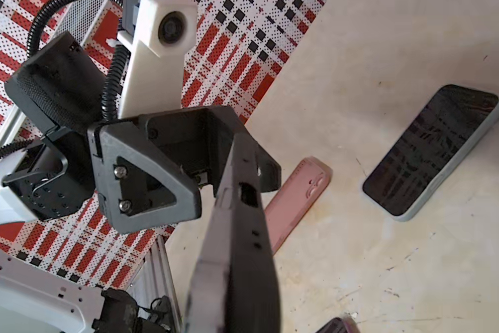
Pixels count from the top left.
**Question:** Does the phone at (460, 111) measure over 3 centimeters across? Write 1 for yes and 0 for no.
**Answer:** 1

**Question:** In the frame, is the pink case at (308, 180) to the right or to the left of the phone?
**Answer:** left

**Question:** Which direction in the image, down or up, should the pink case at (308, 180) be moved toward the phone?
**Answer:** up

